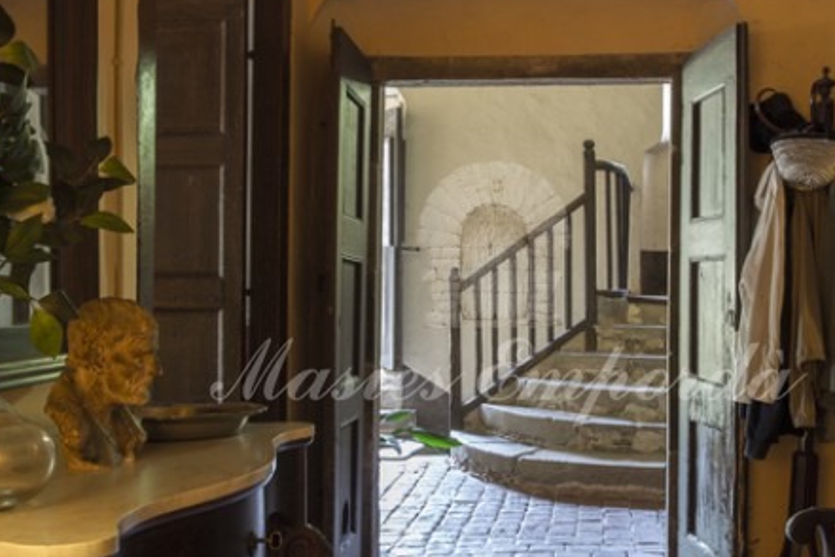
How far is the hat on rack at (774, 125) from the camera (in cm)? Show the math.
Edges: (768, 88), (768, 154)
Actual size ~ 25.6 cm
Size in the image = 154 - 88 = 66 px
Focal length ~ 990 px
Depth = focal length * actual size / size in the image = 990 * 25.6 / 66 = 384.0 cm
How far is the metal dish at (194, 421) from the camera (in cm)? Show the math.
Edges: (141, 416), (262, 409)
Actual size ~ 24.0 cm
Size in the image = sqrt((262 - 141)**2 + (416 - 409)**2) = 121 px
Depth = focal length * actual size / size in the image = 990 * 24.0 / 121 = 196.4 cm
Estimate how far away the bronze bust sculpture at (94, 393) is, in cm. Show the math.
Edges: (115, 297), (87, 469)
Actual size ~ 28.5 cm
Size in the image = sqrt((115 - 87)**2 + (469 - 297)**2) = 174 px
Depth = focal length * actual size / size in the image = 990 * 28.5 / 174 = 162.2 cm
